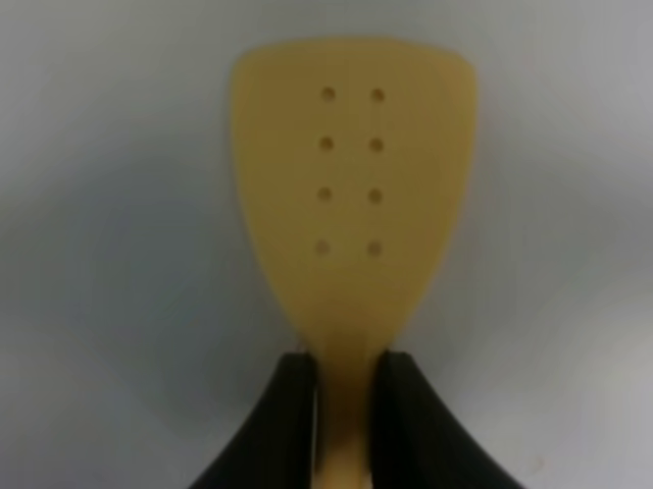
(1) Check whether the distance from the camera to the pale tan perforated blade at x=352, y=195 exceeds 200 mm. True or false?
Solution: false
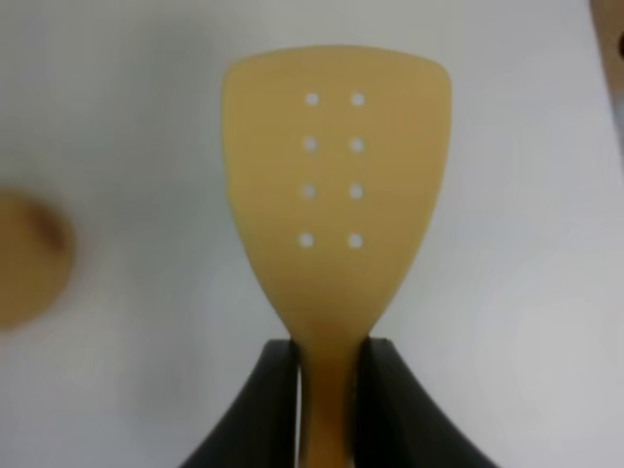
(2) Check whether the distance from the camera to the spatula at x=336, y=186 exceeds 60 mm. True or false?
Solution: true
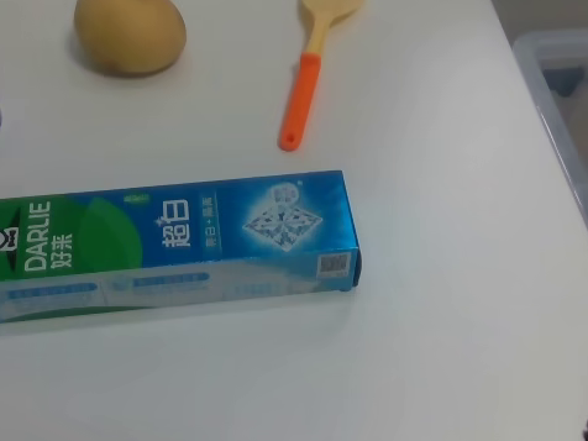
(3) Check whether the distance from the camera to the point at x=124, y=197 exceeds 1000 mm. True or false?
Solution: false
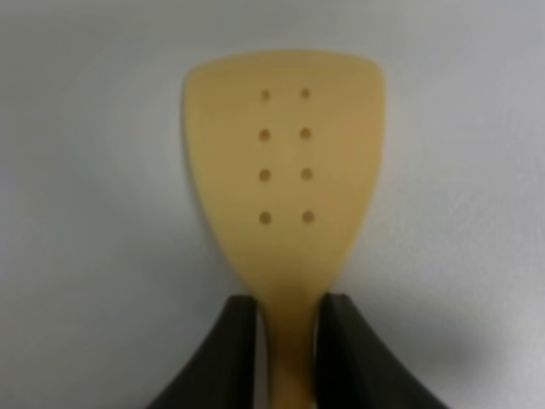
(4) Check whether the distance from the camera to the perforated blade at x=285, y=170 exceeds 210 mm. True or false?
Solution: false
